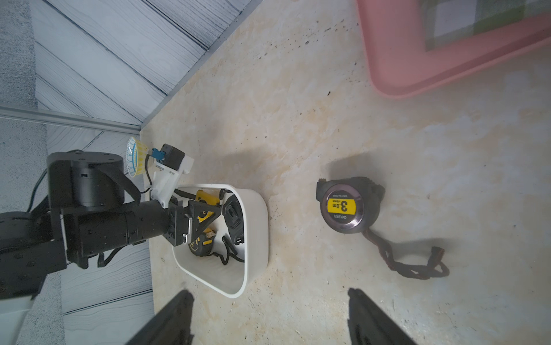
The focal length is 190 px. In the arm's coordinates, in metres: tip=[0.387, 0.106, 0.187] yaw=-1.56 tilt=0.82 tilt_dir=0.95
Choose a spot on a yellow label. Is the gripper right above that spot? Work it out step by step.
Yellow label: at (343, 206)
Going straight down, the gripper lands at: (363, 232)
Gap right in the image ~ -0.018 m
Gap up in the image ~ 0.024 m
Image right, in the arm's axes = (cos(yaw), sin(yaw)) = (cos(-1.56), sin(-1.56)) = (0.011, -1.000)
Image up, in the arm's axes = (-sin(yaw), cos(yaw)) = (1.000, 0.011)
Move = gap right * image right + gap up * image up = -0.018 * (0.011, -1.000) + 0.024 * (1.000, 0.011) = (0.024, 0.018) m
Target = tip + move = (0.387, 0.106) + (0.024, 0.018) = (0.411, 0.124) m
Length of the move = sqrt(0.024**2 + 0.018**2) = 0.030 m
Lined up (within 0.02 m)? 0.030 >= 0.02, so no
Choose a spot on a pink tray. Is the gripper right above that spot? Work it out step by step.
Pink tray: at (406, 70)
Going straight down, the gripper lands at: (363, 232)
Gap right in the image ~ 0.033 m
Gap up in the image ~ 0.159 m
Image right, in the arm's axes = (cos(yaw), sin(yaw)) = (cos(-1.56), sin(-1.56)) = (0.011, -1.000)
Image up, in the arm's axes = (-sin(yaw), cos(yaw)) = (1.000, 0.011)
Move = gap right * image right + gap up * image up = 0.033 * (0.011, -1.000) + 0.159 * (1.000, 0.011) = (0.159, -0.031) m
Target = tip + move = (0.387, 0.106) + (0.159, -0.031) = (0.546, 0.075) m
Length of the move = sqrt(0.159**2 + (-0.031)**2) = 0.162 m
Lined up (within 0.02 m)? 0.162 >= 0.02, so no
